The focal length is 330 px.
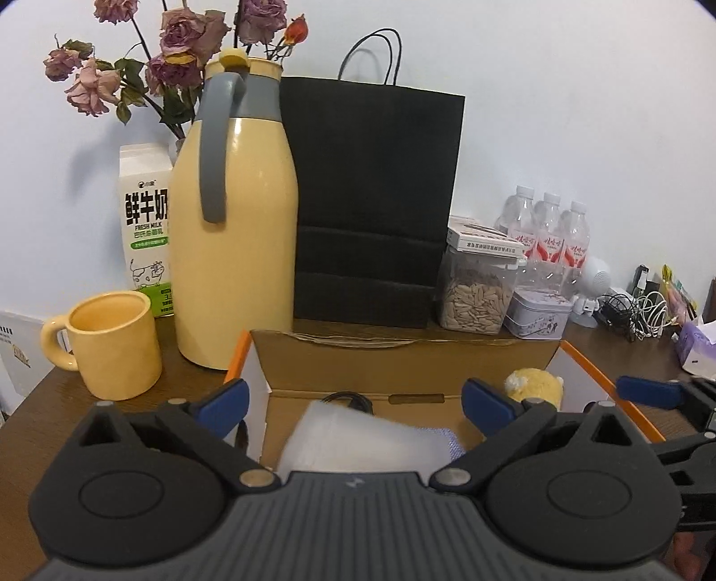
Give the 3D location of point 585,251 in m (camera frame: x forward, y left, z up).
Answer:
(0.506, -0.422, 0.087)

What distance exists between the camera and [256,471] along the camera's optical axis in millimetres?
62

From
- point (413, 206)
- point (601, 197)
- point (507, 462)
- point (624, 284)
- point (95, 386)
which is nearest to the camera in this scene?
point (507, 462)

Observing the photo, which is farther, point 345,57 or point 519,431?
point 345,57

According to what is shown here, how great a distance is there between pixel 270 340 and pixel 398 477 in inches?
9.07

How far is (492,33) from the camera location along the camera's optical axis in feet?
1.317

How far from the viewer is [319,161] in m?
0.396

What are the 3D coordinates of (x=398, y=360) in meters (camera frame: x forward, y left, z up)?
(0.296, -0.039, -0.055)

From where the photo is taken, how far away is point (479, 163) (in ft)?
1.641

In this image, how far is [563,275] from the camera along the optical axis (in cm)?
52.4

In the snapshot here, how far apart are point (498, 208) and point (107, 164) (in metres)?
0.723

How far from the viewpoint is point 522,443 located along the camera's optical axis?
0.232 ft

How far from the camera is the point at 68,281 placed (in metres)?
0.536

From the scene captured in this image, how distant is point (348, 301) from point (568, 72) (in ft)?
1.948

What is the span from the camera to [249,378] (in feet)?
0.799

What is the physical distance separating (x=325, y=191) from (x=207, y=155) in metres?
0.212

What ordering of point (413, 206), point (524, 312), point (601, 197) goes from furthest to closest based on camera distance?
point (601, 197), point (524, 312), point (413, 206)

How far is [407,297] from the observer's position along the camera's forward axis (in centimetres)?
45.4

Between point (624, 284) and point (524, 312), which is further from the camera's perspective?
point (624, 284)

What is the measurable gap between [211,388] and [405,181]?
0.328m

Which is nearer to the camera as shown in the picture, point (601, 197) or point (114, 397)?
point (114, 397)

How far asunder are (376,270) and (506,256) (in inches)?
6.85

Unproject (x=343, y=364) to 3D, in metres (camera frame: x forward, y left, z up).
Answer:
(0.293, 0.011, -0.059)
